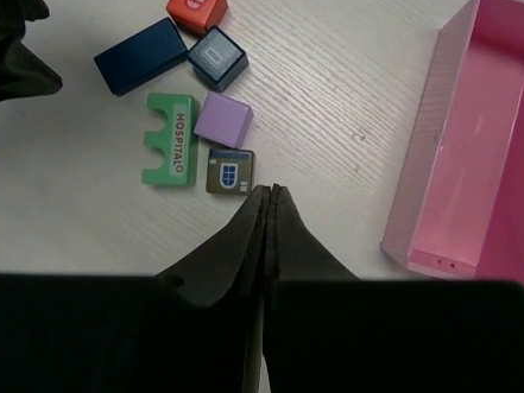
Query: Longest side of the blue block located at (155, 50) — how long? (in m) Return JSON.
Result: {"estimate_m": 0.059}
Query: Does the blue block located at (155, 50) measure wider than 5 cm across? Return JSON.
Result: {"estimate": false}
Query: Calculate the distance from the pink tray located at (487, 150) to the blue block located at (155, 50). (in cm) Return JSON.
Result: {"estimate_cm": 24.5}
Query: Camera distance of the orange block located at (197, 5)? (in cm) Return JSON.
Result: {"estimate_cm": 30.8}
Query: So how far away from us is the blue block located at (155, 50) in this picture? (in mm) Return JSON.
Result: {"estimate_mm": 320}
